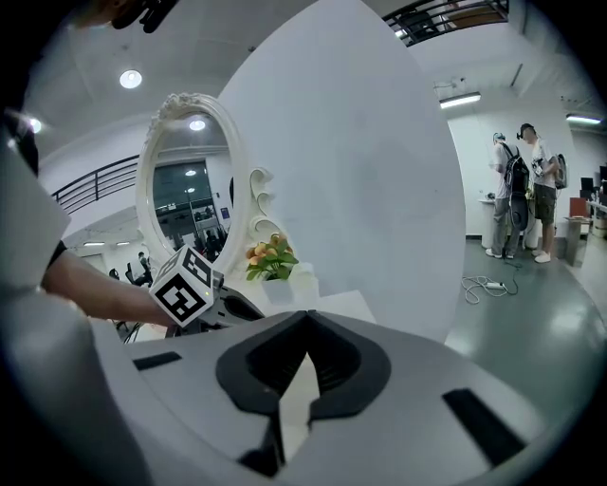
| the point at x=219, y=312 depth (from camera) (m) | 0.190 |
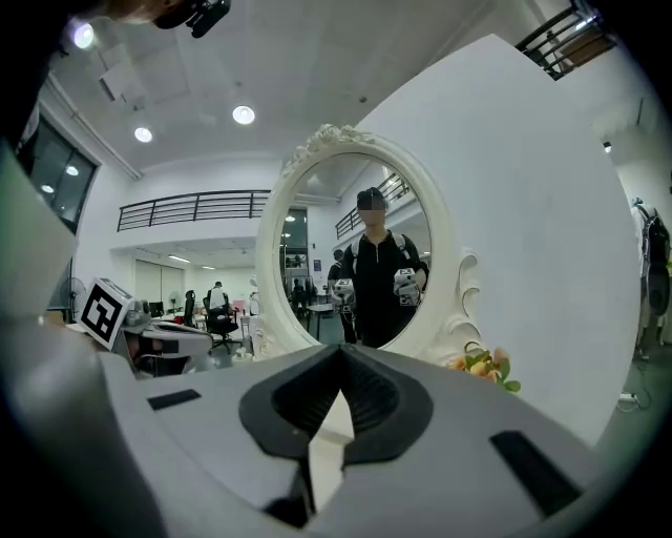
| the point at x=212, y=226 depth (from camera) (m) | 3.291 |
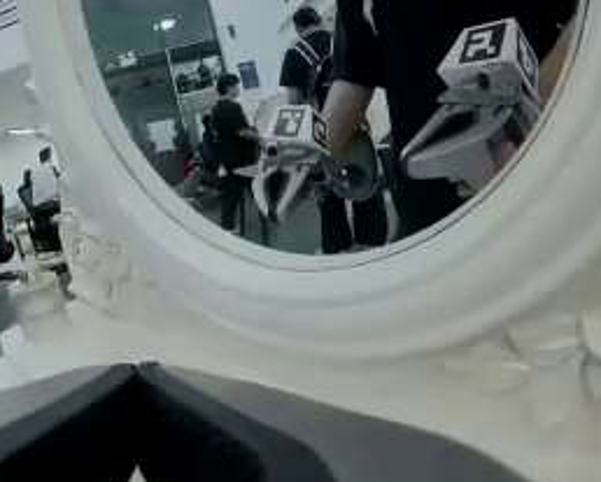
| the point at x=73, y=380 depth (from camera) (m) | 0.081 |
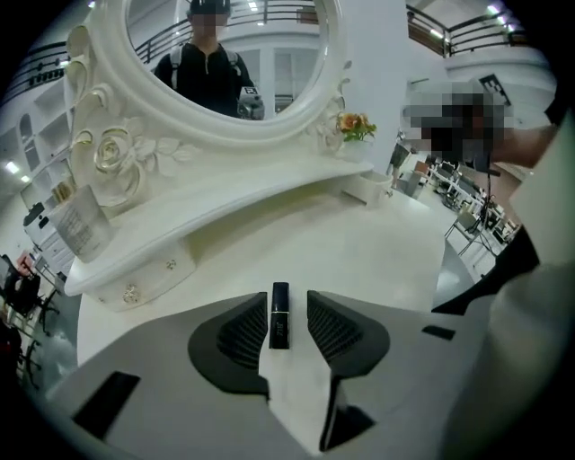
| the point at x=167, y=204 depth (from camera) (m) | 0.162 |
